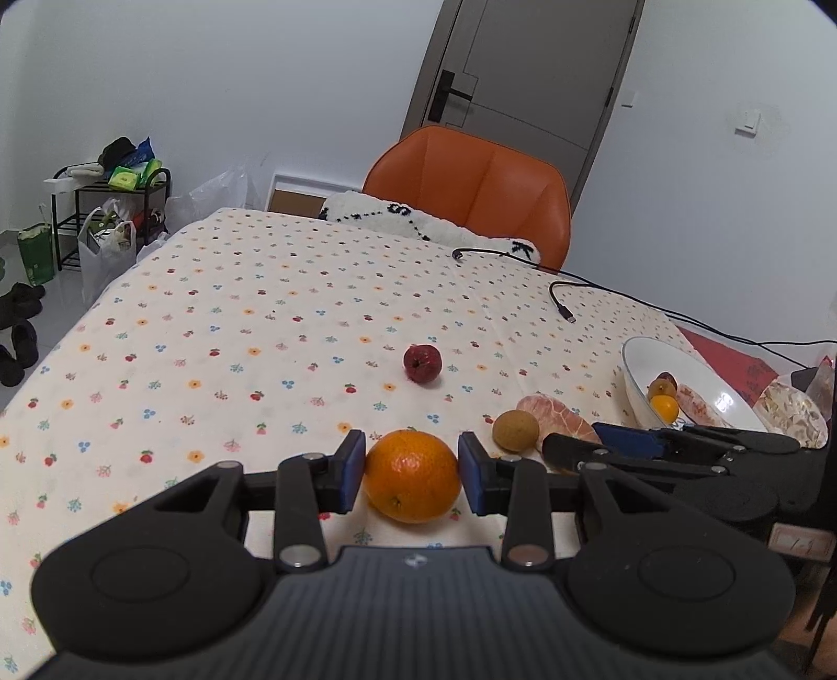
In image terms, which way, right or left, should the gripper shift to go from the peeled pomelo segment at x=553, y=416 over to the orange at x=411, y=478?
left

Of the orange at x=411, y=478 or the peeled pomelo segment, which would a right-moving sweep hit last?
the peeled pomelo segment

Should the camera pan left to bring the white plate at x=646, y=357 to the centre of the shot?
no

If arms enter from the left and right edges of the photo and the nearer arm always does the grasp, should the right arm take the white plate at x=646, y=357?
yes

